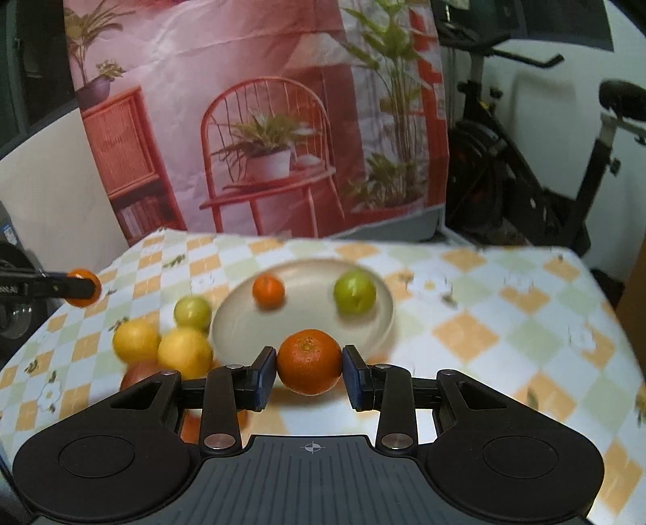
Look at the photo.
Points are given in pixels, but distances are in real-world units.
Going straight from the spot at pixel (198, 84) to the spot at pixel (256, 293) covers 73.3 cm.
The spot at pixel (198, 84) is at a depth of 69.8 cm.
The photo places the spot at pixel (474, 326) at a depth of 28.2 cm.
